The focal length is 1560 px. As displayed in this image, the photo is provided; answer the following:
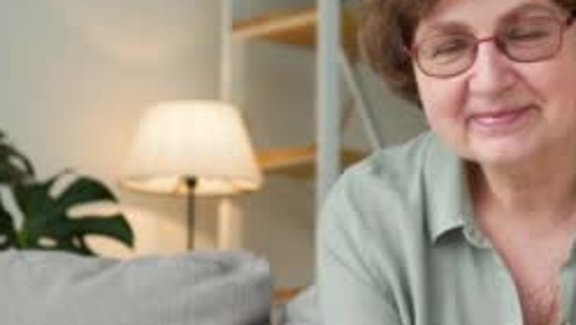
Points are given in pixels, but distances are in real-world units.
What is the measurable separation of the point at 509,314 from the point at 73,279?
719 mm

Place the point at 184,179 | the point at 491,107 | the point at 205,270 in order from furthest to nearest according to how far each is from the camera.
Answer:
the point at 184,179 → the point at 205,270 → the point at 491,107

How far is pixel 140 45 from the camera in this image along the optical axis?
3.89 m

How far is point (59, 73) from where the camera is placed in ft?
12.3

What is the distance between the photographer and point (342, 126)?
406 centimetres

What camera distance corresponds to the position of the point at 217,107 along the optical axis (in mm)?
3528

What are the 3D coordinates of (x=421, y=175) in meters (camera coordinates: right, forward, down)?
(0.12, 1.42, 0.01)

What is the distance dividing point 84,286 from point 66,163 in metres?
1.88

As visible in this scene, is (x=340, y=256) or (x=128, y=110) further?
(x=128, y=110)

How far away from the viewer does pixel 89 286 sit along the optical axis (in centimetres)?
187

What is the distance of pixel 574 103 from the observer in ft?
4.27

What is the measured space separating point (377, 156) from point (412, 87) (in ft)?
0.29

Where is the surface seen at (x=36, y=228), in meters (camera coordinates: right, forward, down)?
(-0.43, 2.68, 0.11)

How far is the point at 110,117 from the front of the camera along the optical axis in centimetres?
382

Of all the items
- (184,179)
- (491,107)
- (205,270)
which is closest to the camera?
(491,107)

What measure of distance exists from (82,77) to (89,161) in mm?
200

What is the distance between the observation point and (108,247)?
3.69 m

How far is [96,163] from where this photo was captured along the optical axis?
12.4ft

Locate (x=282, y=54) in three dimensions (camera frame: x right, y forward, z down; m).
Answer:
(-0.01, 4.14, -0.28)

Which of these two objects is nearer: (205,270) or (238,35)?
(205,270)

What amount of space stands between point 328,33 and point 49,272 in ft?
6.02

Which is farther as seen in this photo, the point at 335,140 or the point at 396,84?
the point at 335,140

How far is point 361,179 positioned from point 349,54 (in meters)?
2.65
